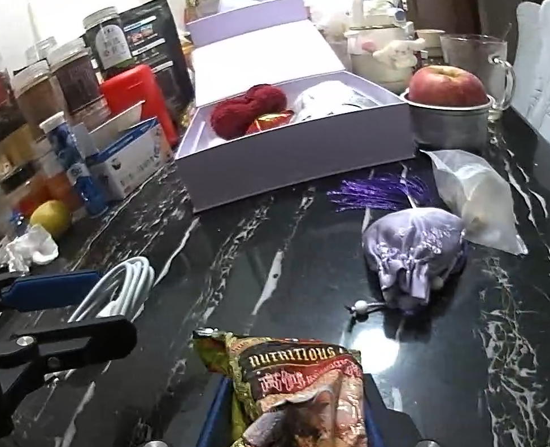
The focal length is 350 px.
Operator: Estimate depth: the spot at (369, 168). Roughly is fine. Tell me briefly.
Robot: About 322mm from the camera.
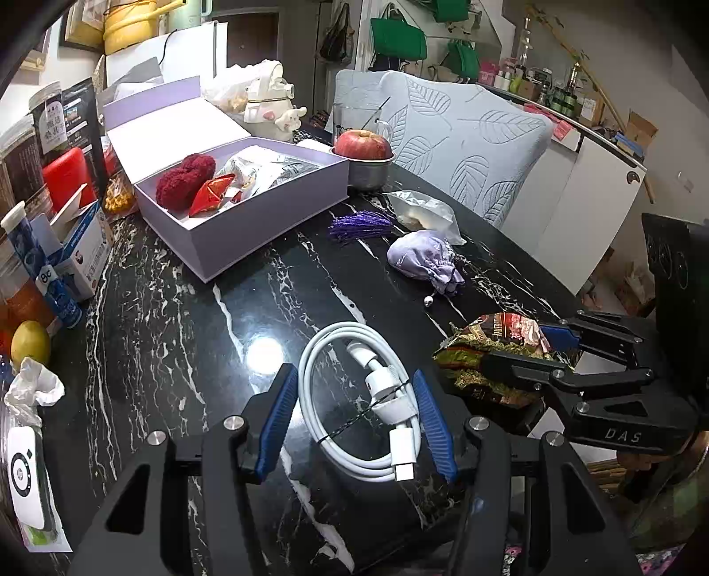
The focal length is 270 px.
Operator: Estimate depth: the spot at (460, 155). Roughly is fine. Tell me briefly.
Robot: About 479mm from the camera.
